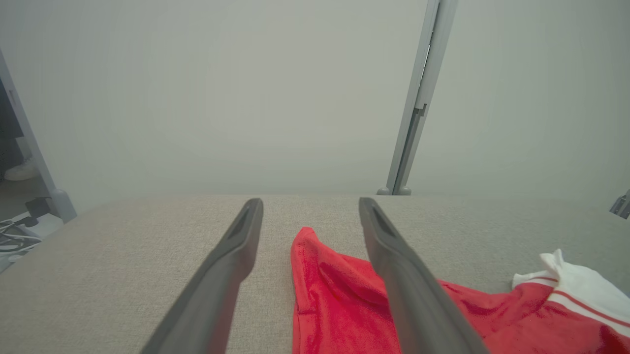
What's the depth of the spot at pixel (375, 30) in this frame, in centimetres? 57.3 cm.
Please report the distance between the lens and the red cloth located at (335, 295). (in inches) 9.4 in.
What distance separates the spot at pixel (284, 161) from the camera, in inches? 27.7 in.
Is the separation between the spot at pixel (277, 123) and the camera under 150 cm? Yep.
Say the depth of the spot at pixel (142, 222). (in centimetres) 35.4 cm.
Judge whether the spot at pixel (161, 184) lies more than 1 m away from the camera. Nope.
